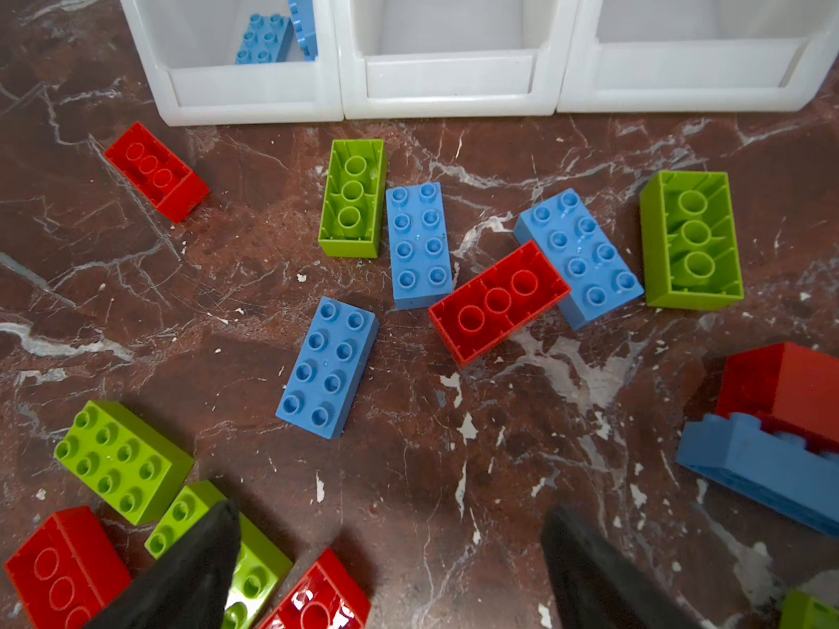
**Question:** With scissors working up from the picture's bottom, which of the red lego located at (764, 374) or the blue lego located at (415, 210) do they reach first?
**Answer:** the red lego

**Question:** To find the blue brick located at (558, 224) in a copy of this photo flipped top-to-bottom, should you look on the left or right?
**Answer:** right

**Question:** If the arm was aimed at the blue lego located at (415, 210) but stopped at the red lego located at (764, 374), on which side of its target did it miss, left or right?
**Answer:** right

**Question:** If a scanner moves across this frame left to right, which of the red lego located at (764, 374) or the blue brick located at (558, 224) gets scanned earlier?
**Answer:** the blue brick

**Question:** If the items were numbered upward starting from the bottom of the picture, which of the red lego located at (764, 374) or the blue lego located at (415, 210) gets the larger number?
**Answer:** the blue lego

